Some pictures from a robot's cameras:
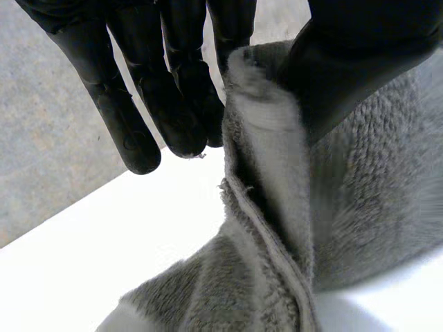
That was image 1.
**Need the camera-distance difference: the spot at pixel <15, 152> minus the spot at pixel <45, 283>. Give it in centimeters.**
16.4

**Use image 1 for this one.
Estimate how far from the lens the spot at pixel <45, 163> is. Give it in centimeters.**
58.5

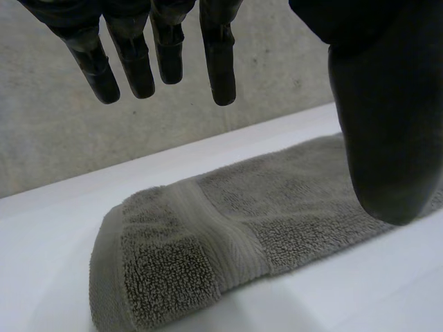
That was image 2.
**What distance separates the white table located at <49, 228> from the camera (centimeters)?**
40.9

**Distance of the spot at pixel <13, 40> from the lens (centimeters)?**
49.1

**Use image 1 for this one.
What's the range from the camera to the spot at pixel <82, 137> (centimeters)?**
61.1

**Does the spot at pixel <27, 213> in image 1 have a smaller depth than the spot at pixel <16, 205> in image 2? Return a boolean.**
false

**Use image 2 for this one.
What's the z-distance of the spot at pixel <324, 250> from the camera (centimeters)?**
28.7

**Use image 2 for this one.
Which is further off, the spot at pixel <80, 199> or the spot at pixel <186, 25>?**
spot at pixel <186, 25>

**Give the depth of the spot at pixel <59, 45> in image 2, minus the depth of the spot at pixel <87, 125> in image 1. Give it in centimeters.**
-9.7

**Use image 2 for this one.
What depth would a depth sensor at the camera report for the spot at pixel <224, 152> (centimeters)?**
56.2

